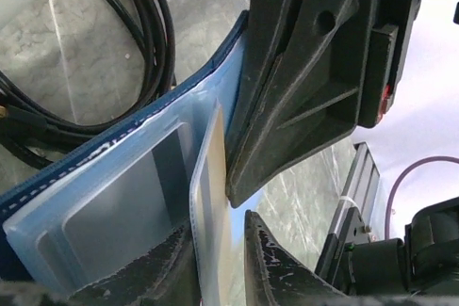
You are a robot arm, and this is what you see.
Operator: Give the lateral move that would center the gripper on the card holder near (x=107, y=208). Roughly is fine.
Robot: Around 0.04 m to the left.
